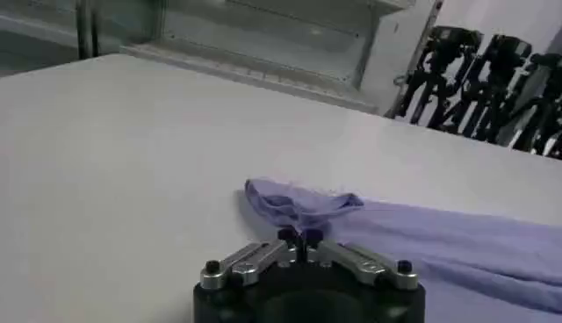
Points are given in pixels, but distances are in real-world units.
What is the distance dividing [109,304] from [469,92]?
1.343 metres

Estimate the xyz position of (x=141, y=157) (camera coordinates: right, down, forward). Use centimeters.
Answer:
(-13.5, -0.7, 27.9)

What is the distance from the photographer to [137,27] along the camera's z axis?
1.066 meters

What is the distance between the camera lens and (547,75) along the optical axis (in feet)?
4.099

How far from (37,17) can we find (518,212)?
143.4cm

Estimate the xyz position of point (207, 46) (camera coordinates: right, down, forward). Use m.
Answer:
(-0.328, -0.522, 1.274)

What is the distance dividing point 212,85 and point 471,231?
48.1cm

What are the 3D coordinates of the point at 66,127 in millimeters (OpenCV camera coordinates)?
(-220, -38, 292)

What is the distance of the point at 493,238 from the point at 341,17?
3.951ft

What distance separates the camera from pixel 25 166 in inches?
8.87

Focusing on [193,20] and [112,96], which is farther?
[193,20]

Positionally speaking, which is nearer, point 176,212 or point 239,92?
point 176,212

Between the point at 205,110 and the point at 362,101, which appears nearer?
the point at 205,110

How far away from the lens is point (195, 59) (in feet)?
3.411

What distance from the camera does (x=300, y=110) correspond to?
1.823 ft

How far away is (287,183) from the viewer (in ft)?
0.989

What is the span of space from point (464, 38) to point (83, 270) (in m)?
1.250

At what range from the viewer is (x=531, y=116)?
1.287m

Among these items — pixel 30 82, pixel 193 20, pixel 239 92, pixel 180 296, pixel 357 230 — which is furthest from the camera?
pixel 193 20

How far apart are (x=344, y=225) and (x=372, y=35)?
1.240 metres

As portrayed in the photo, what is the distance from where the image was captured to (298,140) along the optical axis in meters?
0.415

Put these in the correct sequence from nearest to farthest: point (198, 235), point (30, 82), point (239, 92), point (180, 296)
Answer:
point (180, 296) < point (198, 235) < point (30, 82) < point (239, 92)

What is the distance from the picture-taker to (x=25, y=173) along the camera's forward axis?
219 millimetres
